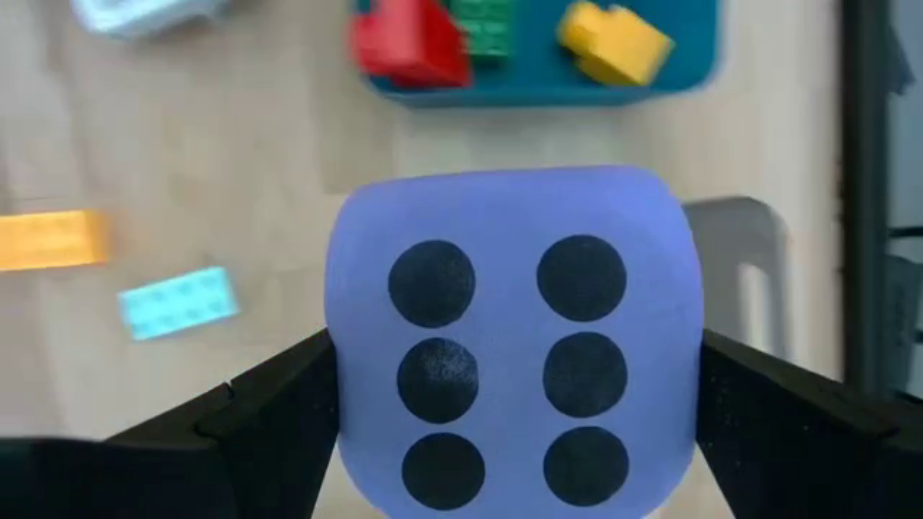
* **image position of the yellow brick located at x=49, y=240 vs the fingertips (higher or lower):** higher
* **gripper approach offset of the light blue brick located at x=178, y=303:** 0.16m
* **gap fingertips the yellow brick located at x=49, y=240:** 0.30m
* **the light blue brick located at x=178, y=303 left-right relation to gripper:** left
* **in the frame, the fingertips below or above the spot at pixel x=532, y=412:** above
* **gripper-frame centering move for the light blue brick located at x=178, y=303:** left: 0.19m, down: 0.07m
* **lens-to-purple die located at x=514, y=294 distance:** 0.09m
